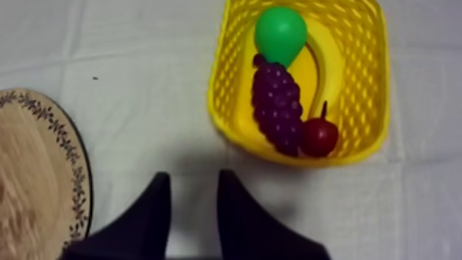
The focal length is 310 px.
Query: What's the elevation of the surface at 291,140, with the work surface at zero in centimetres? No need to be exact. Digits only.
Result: 4
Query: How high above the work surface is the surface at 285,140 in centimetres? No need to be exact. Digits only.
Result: 4
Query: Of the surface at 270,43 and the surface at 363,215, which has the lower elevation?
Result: surface at 363,215
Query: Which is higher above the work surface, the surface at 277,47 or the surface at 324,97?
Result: surface at 277,47
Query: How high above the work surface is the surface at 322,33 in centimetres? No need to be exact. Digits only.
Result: 3
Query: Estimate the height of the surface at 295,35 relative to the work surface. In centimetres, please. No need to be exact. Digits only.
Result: 6
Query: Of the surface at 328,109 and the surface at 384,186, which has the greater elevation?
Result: surface at 328,109
